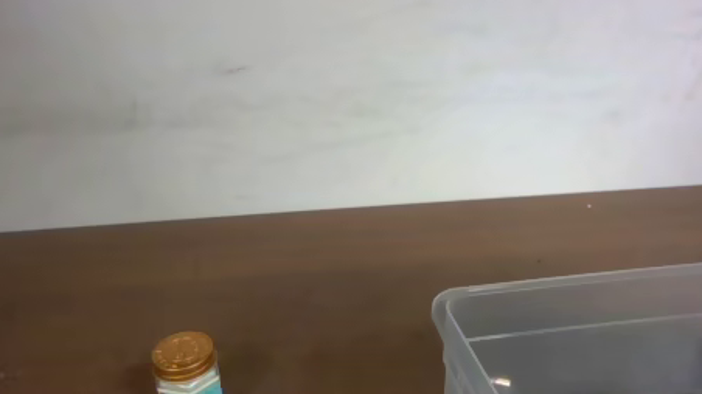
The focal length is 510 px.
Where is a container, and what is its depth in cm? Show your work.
Position in the image: (184, 355)
Opposite edges: (158, 383), (217, 374)
Size in pixels = √((217 - 158)² + (383 - 374)²) = 60 px
Actual size ≈ 3.6 cm
Distance = focal length × actual size / size in pixels = 510 × 3.6 / 60 = 30.6 cm
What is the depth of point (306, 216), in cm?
61.5
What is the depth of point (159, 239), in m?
0.57
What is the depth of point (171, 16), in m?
0.52
